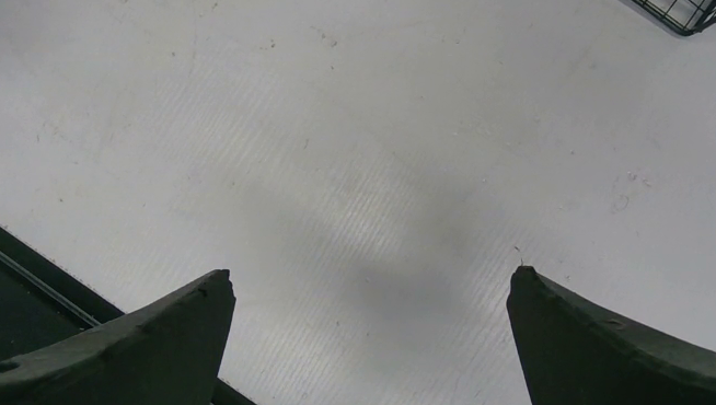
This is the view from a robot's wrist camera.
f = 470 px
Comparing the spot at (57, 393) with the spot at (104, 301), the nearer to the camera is the spot at (57, 393).
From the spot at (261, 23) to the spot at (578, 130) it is 225 mm.
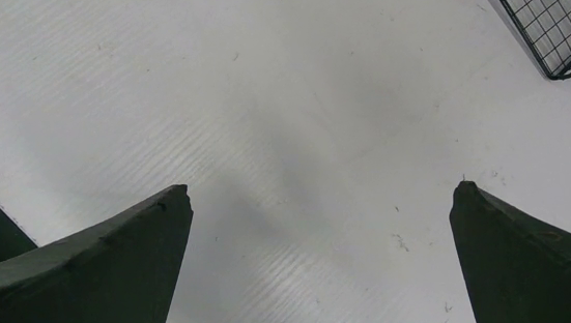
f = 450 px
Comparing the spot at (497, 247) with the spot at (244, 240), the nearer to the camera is the spot at (497, 247).
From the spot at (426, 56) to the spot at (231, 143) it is 160 mm.
